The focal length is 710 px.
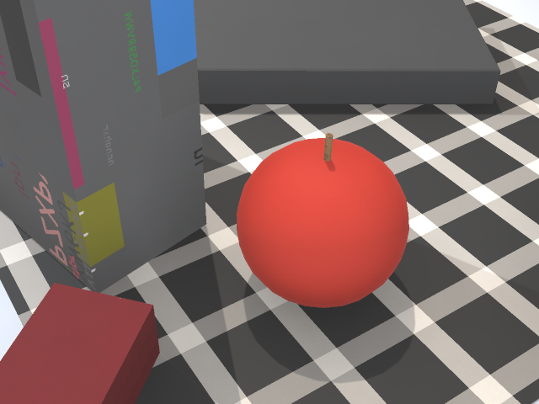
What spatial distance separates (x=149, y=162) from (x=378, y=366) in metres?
0.11

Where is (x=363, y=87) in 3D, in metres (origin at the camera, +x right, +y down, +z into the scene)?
(0.050, -0.060, 0.375)

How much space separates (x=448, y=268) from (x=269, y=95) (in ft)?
0.46

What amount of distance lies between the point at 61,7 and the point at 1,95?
0.06 metres

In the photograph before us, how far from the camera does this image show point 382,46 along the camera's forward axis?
0.39m

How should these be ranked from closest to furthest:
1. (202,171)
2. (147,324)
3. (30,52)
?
(30,52), (147,324), (202,171)

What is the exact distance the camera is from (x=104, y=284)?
0.28 metres

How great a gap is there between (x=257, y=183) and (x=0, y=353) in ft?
0.36

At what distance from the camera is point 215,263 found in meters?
0.29

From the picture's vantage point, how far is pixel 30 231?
0.967 feet

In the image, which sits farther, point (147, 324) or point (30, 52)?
point (147, 324)

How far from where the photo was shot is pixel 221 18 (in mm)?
410

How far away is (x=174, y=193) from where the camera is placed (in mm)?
281

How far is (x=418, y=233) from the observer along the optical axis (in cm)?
30.5

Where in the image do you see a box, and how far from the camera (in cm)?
[341,53], 38.1 cm

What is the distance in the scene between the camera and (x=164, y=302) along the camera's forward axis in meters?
0.27

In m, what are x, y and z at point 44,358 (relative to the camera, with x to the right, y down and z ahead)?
(-0.070, 0.049, 0.221)

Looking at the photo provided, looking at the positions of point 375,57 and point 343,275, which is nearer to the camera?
point 343,275
